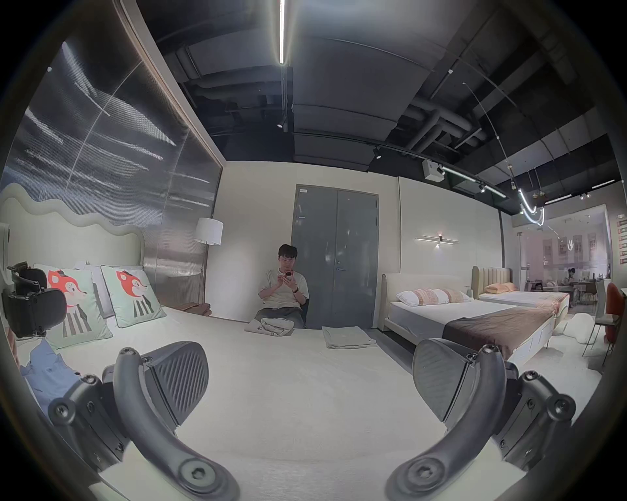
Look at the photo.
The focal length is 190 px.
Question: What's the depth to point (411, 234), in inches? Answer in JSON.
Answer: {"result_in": 120.3}

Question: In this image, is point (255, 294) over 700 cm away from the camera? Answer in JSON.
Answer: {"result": false}

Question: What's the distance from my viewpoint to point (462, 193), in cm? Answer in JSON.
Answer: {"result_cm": 334.0}

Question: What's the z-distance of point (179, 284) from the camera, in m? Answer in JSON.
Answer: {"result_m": 1.945}

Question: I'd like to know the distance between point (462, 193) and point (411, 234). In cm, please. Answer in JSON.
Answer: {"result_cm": 207.6}

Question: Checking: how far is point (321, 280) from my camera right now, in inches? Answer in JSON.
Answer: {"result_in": 113.1}

